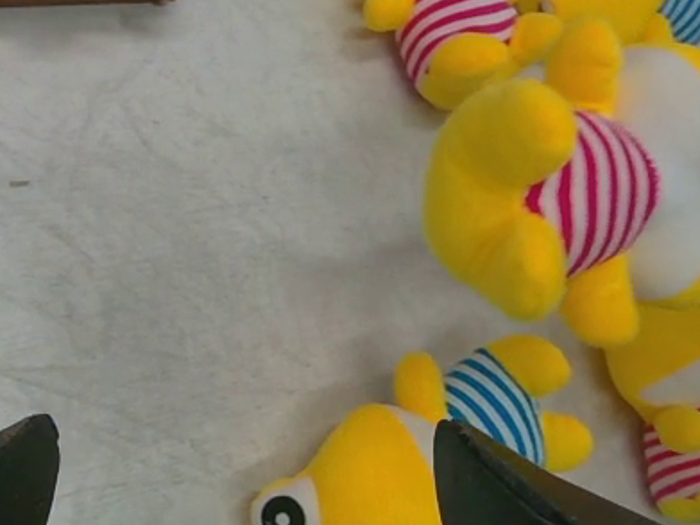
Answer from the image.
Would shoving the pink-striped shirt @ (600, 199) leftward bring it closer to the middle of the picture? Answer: Yes.
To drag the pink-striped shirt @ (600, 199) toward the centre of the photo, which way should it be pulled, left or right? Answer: Left.
